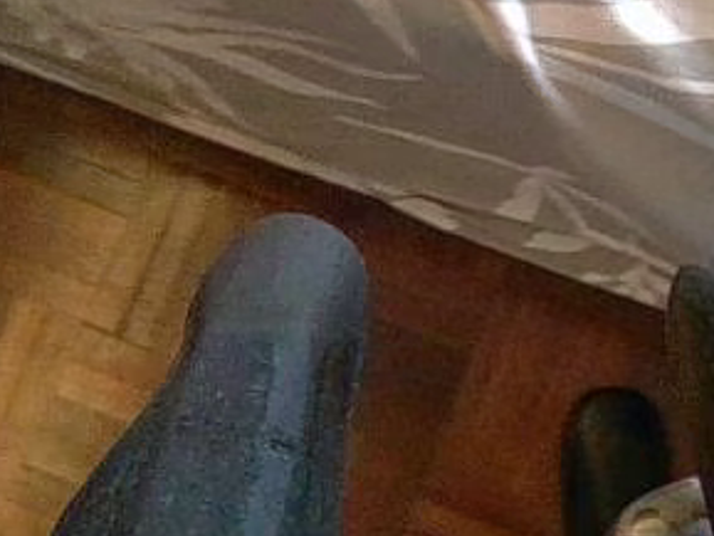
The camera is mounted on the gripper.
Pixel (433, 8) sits 0.26 m from the camera.
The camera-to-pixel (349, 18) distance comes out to 0.28 m.
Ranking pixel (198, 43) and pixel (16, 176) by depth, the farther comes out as pixel (16, 176).
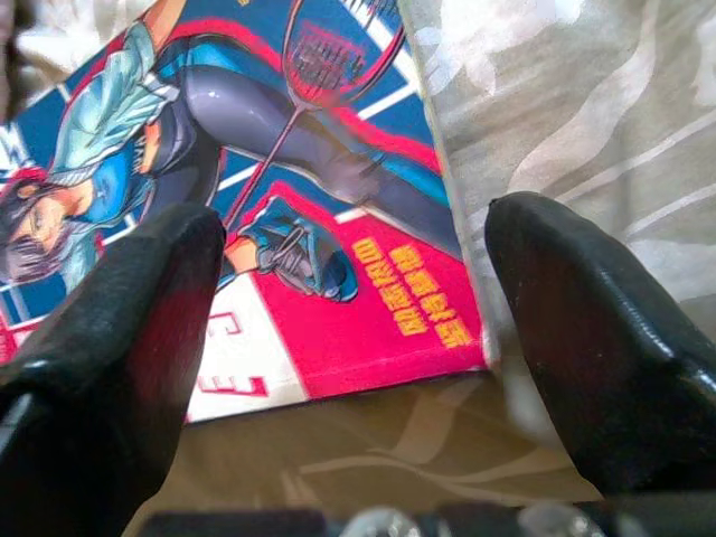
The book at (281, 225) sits 0.13 m from the camera.
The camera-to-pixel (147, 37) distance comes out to 0.16 m.
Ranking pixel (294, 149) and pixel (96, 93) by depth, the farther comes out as pixel (96, 93).
